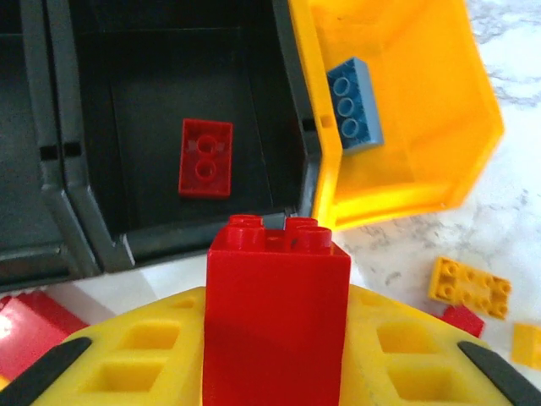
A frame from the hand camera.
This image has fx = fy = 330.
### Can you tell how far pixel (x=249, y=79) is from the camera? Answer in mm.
249

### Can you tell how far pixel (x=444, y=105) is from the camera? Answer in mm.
229

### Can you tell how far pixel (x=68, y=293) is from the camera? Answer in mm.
203

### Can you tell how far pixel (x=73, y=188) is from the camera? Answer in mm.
141

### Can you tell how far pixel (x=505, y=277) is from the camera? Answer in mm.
275

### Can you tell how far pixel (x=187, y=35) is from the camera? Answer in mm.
245

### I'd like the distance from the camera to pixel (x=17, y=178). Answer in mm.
206

